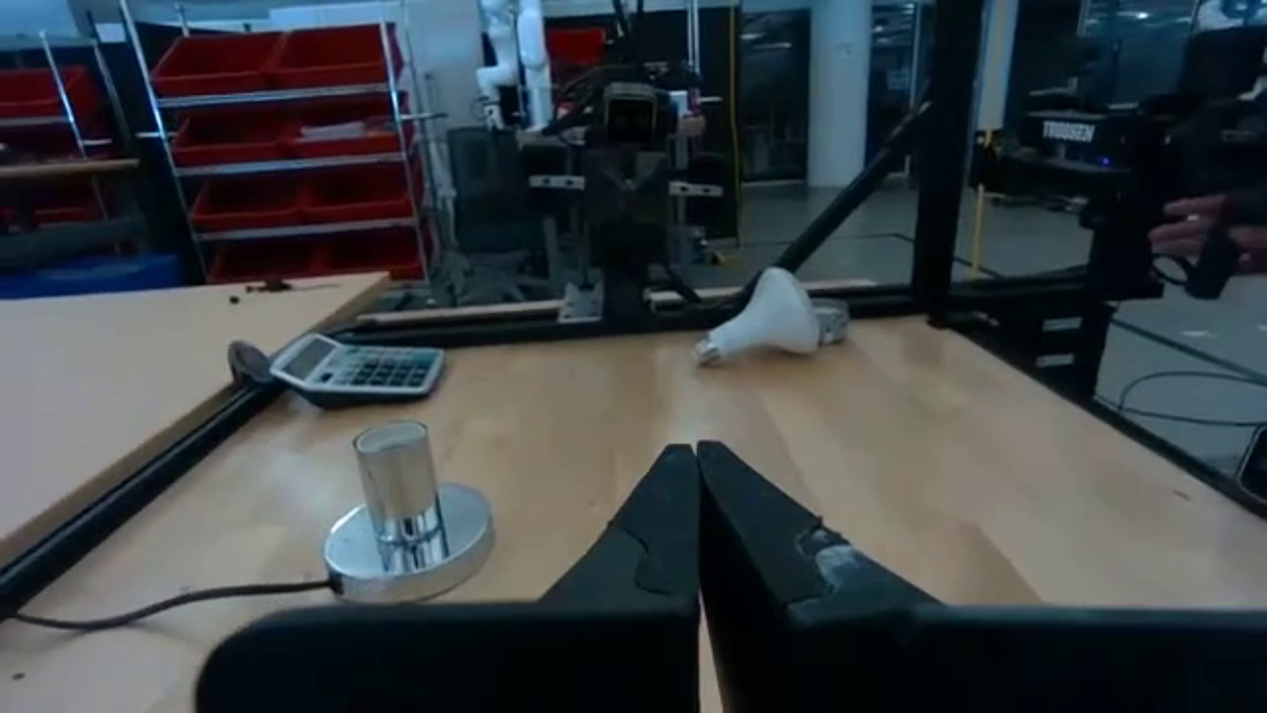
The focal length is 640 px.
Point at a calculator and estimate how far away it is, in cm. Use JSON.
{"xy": [345, 375], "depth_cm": 61.7}
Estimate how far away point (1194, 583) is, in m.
0.332
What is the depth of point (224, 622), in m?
0.341
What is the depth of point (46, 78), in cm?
327.0
